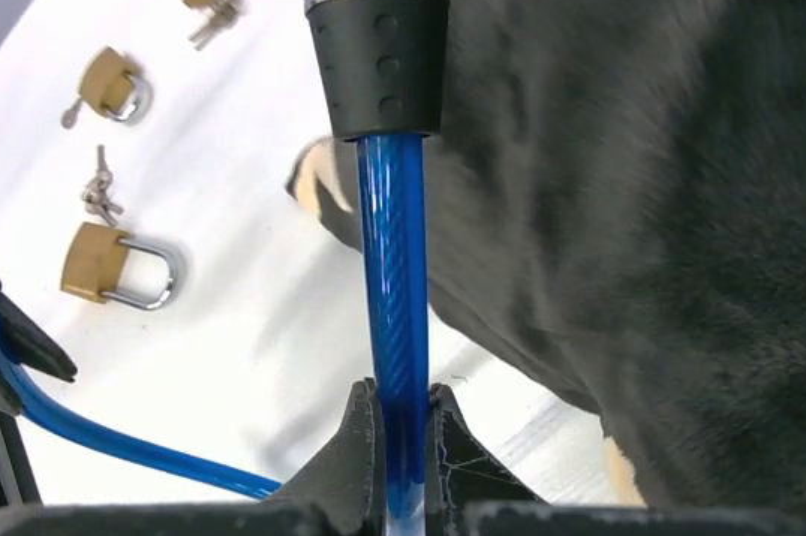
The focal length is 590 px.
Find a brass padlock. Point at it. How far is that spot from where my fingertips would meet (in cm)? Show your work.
Where the fingertips would meet: pixel (410, 394), depth ≈ 14.9 cm
Brass padlock: pixel (99, 247), depth ≈ 42.8 cm
Ahead = object depth − fingertip depth = 42.8 − 14.9 = 27.9 cm
Right of the fingertips ≈ -23.3 cm
Down from the fingertips ≈ -7.6 cm
Total distance = √(ahead² + right² + down²) = √(27.9² + (-23.3)² + (-7.6)²) = 37.1 cm
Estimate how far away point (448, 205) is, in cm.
18.5
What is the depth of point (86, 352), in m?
0.437
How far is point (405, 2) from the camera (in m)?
0.091
